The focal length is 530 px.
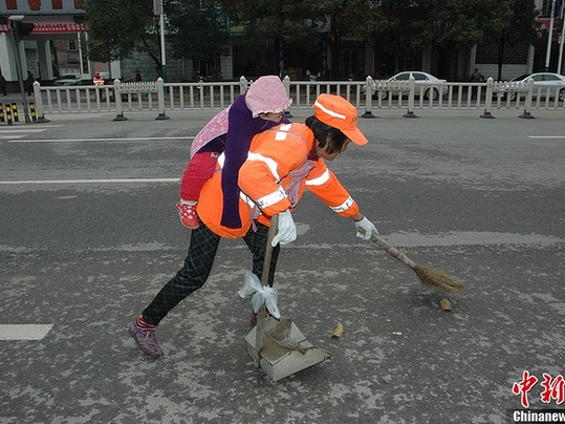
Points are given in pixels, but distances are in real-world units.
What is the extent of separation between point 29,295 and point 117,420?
1737 millimetres

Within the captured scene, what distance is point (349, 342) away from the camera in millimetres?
3113

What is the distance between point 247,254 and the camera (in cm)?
454

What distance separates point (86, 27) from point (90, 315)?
31362 mm

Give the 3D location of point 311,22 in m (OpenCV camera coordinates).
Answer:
(1.65, -10.65, 29.81)

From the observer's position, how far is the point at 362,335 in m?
3.19

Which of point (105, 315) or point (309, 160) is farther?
point (105, 315)

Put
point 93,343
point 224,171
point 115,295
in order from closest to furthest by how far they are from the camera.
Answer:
1. point 224,171
2. point 93,343
3. point 115,295

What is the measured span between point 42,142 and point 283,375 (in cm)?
986

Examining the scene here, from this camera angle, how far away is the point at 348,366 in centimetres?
286

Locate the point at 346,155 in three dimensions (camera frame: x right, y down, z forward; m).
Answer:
(1.09, -0.96, 9.05)

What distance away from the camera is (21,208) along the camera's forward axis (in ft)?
19.8

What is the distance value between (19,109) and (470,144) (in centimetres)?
1802

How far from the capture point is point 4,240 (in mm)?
4973

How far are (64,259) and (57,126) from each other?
10696 mm

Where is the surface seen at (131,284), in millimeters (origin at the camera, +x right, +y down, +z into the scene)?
(-1118, 540, 3939)

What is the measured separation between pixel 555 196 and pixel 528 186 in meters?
0.55

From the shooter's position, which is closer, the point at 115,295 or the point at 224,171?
the point at 224,171

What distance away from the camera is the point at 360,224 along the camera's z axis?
3.35 metres

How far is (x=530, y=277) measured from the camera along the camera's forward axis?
157 inches

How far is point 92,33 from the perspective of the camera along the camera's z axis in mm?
26490

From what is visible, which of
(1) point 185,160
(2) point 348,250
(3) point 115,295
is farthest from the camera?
(1) point 185,160

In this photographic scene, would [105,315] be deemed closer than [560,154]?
Yes
